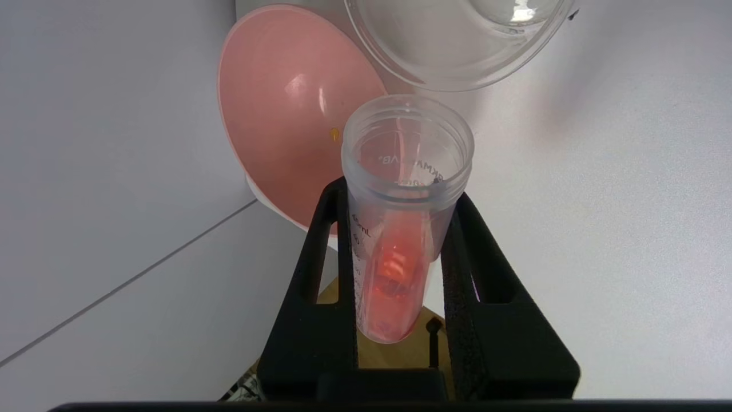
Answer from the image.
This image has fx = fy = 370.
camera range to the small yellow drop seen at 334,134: 304 mm.
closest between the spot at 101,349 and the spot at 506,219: The spot at 506,219.
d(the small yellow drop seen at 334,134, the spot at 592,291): 226 mm.
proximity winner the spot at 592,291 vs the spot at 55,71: The spot at 55,71.
